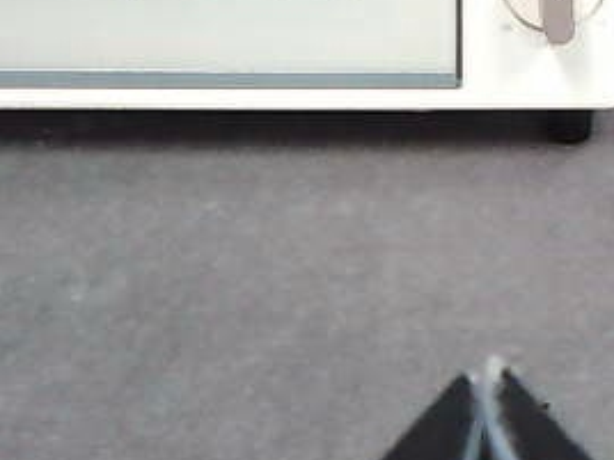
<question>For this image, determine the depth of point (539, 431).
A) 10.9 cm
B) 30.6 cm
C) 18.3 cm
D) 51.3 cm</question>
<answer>A</answer>
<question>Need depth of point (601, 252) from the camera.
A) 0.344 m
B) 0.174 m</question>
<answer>A</answer>
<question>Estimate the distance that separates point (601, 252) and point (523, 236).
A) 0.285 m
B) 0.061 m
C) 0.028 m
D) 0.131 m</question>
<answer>C</answer>
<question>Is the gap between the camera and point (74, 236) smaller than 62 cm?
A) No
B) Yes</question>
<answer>B</answer>
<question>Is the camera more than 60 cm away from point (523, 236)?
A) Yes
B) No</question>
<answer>B</answer>
